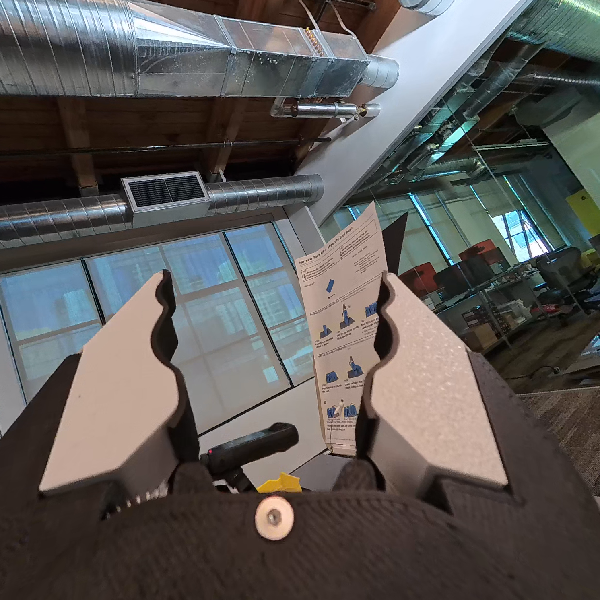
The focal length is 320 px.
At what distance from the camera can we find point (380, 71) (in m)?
2.604

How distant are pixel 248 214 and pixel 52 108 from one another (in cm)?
220.9

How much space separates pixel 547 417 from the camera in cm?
229.3

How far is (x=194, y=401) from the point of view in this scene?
10.301 ft

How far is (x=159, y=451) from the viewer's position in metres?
0.066

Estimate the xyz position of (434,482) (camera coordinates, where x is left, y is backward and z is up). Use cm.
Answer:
(-2.5, -6.3, -3.4)

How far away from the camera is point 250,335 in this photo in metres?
3.640

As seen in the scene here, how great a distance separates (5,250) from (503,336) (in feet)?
18.046

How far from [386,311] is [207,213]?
327.8 centimetres

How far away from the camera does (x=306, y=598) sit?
4.3 centimetres

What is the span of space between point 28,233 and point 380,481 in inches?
120.37

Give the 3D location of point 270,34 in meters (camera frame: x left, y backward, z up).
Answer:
(0.196, -1.977, 1.653)

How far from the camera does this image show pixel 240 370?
3447 millimetres

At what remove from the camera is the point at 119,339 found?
0.088 meters

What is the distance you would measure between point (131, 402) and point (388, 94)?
3416 millimetres

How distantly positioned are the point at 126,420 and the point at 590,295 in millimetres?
5646

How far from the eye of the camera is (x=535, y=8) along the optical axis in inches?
109.06

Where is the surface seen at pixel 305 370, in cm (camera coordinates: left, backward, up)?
(-3.8, -377.4, -81.2)
